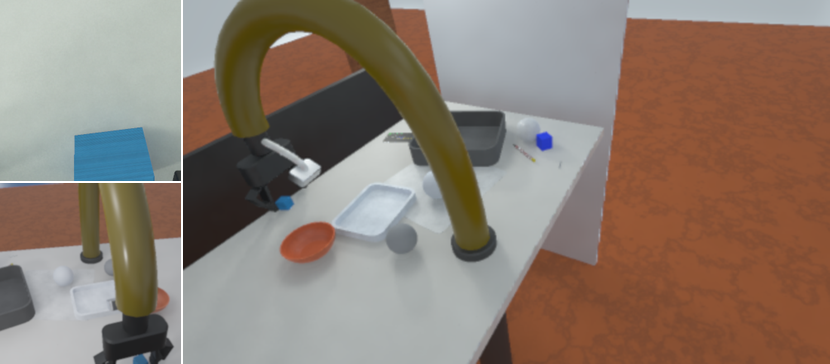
Q: Work out which of the cube seen at (x=114, y=180) and the point at (x=26, y=175) is closer to the camera.
A: the cube seen at (x=114, y=180)
Q: Work out which of the point at (x=23, y=2) and the point at (x=32, y=121) is closer to the camera.
A: the point at (x=23, y=2)
Q: From this vantage point, how far off is the point at (x=2, y=62) (centimeters)?
A: 10.6 cm
Q: Report the point-to-point distance between the point at (x=26, y=175) and the cube seen at (x=114, y=180). (Unit: centimeters)
A: 4.4 cm
Q: Less than 20 cm between the lens and the point at (x=88, y=34)?
A: yes
Q: What distance separates the point at (x=9, y=94) from the camera (centimeters)?
A: 11.2 cm
